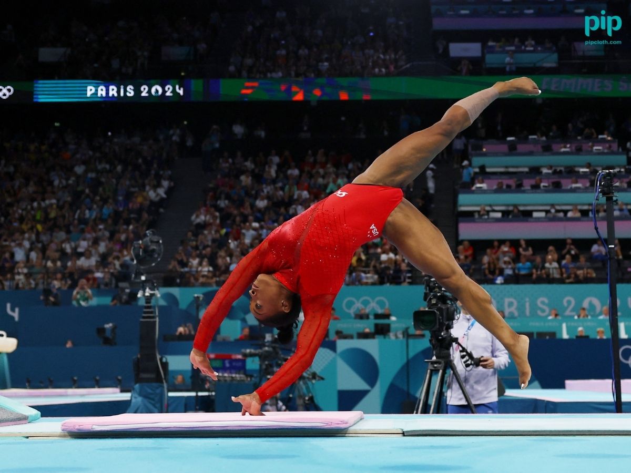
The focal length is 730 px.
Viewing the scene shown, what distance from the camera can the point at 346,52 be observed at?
1945 centimetres

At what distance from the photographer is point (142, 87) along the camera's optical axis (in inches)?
741

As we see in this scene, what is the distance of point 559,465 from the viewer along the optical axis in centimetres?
231

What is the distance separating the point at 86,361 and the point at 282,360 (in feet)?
12.7

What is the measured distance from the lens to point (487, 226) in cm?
1591

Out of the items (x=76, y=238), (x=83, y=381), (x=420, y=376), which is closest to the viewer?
(x=420, y=376)

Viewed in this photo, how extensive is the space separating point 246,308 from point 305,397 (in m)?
4.37

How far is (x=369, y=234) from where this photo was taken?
3.41 m

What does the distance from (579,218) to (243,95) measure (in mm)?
8839

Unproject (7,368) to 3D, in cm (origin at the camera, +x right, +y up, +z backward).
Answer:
(-376, -162, -890)

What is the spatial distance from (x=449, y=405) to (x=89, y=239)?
40.1 feet

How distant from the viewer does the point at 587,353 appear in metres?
9.38

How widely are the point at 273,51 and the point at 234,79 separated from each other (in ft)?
5.82

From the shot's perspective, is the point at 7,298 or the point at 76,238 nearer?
the point at 7,298

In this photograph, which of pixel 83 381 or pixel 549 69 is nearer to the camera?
pixel 83 381

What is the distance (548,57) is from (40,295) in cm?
1354

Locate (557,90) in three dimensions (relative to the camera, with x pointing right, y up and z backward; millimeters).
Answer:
(6085, 3675, -18328)

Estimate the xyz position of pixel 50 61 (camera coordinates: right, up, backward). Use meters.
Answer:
(-7.33, 4.84, -20.16)

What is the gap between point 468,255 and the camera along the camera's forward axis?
14.3m

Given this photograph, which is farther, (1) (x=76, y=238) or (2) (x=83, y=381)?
(1) (x=76, y=238)

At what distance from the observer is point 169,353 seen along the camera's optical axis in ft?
34.7

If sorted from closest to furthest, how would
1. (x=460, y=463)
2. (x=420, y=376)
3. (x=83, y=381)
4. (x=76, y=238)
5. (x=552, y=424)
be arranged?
(x=460, y=463)
(x=552, y=424)
(x=420, y=376)
(x=83, y=381)
(x=76, y=238)

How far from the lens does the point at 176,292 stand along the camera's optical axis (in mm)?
13000
